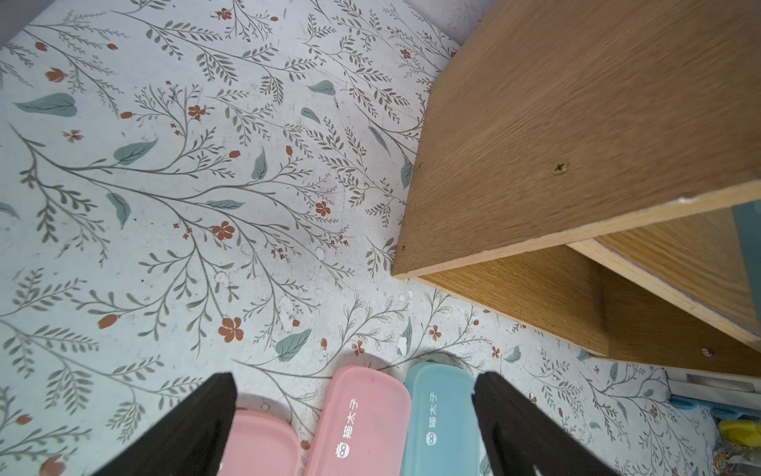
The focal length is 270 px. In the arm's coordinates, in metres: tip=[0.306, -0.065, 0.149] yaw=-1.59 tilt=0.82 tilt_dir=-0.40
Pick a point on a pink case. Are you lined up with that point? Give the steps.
Pink case: pixel (368, 404)
Where the gripper would land, going straight down: (299, 347)
Gap right in the picture: about 0.055 m
Gap up in the picture: about -0.040 m
Picture right, in the arm's axes = (cos(yaw), sin(yaw)) = (cos(-1.59), sin(-1.59)) = (-0.019, -1.000)
Picture up, in the arm's axes = (-sin(yaw), cos(yaw)) = (1.000, -0.019)
Move = gap right * picture right + gap up * picture up = 0.055 * (-0.019, -1.000) + (-0.040) * (1.000, -0.019) = (-0.041, -0.054) m
Target = tip + move = (0.306, -0.065) + (-0.041, -0.054) = (0.265, -0.119) m
Distance to move = sqrt((-0.041)^2 + (-0.054)^2) = 0.068 m
Lined up (within 0.02 m)? 0.068 >= 0.02, so no
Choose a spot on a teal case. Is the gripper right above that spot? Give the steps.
Teal case: pixel (442, 440)
Where the gripper would land, going straight down: (299, 347)
Gap right in the picture: about 0.123 m
Gap up in the picture: about -0.074 m
Picture right, in the arm's axes = (cos(yaw), sin(yaw)) = (cos(-1.59), sin(-1.59)) = (-0.019, -1.000)
Picture up, in the arm's axes = (-sin(yaw), cos(yaw)) = (1.000, -0.019)
Move = gap right * picture right + gap up * picture up = 0.123 * (-0.019, -1.000) + (-0.074) * (1.000, -0.019) = (-0.076, -0.122) m
Target = tip + move = (0.306, -0.065) + (-0.076, -0.122) = (0.230, -0.187) m
Distance to move = sqrt((-0.076)^2 + (-0.122)^2) = 0.144 m
Lined up (within 0.02 m)? 0.144 >= 0.02, so no
